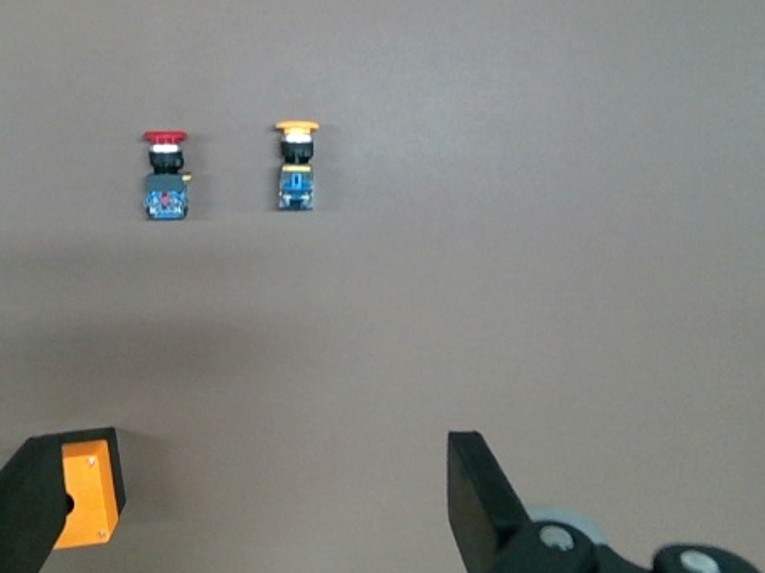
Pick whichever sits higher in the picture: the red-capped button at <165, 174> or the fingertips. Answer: the red-capped button at <165, 174>
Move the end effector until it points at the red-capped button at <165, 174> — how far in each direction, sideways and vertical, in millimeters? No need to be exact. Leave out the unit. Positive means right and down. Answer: -101, -42
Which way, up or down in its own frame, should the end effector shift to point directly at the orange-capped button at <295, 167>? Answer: up
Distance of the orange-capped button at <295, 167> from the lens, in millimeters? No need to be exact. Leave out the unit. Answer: 565
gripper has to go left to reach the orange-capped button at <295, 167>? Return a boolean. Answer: false
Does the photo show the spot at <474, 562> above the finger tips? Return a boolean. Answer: false
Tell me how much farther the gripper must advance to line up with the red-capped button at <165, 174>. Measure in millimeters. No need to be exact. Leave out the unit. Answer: 414
